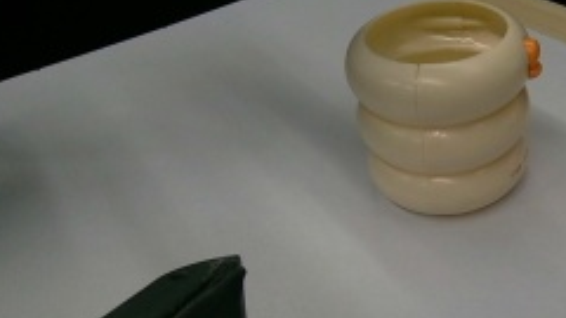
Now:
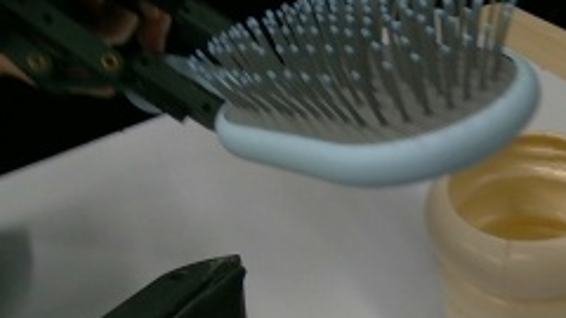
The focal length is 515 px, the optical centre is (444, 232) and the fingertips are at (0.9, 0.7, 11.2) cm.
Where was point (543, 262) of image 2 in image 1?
[449, 84]
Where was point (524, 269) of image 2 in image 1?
[433, 92]
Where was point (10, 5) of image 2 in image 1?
out of view
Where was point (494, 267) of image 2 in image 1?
[407, 93]
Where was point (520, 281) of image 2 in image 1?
[429, 104]
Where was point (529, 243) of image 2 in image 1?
[436, 66]
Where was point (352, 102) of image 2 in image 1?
out of view
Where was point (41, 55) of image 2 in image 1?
out of view
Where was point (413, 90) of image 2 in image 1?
out of view
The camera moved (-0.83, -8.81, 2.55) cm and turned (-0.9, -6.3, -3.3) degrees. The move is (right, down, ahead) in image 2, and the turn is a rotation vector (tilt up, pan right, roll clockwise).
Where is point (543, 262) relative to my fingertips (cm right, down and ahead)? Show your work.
Match in image 1: (449, 84)
Lens distortion: small
Corrected for the turn = (449, 84) rotated by (0.9, 6.3, 3.3) degrees = (515, 76)
Shift in y = 76 − 262 = -186 px
Pixels from centre = 76 − 232 = -156 px
Depth = (focal length × move down − pixels from centre × move ahead) ÷ shift = (515 × (-8.81) − (-156) × 2.55) ÷ (-186) = (-4537.15 − (-397.8)) ÷ (-186) = -4139.35 ÷ (-186) = 22.3 cm
Right of the camera = (x − centre x) × depth ÷ focal length = (543 − 444) × 22.3 ÷ 515 = 4.3 cm
Down from the camera = (y − centre y) × depth ÷ focal length = (262 − 232) × 22.3 ÷ 515 = 1.3 cm
Offset = (right, down, depth) − fingertips = (4.3, 1.3, 22.3) − (0.9, 0.7, 11.2) = (3.4, 0.6, 11.1) cm
Would closing now pinch that exact spot? no
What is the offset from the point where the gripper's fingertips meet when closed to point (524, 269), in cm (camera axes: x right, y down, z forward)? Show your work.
Match in image 1: (433, 92)
Lens distortion: small
Corrected for the turn = (433, 92) rotated by (0.9, 6.3, 3.3) degrees = (498, 84)
Shift in y = 84 − 269 = -185 px
Pixels from centre = 84 − 232 = -148 px
Depth = (focal length × move down − pixels from centre × move ahead) ÷ shift = (515 × (-8.81) − (-148) × 2.55) ÷ (-185) = (-4537.15 − (-377.4)) ÷ (-185) = -4159.75 ÷ (-185) = 22.5 cm
Right of the camera = (x − centre x) × depth ÷ focal length = (524 − 444) × 22.5 ÷ 515 = 3.5 cm
Down from the camera = (y − centre y) × depth ÷ focal length = (269 − 232) × 22.5 ÷ 515 = 1.6 cm
Offset = (right, down, depth) − fingertips = (3.5, 1.6, 22.5) − (0.9, 0.7, 11.2) = (2.6, 0.9, 11.3) cm
Would closing now pinch that exact spot? no
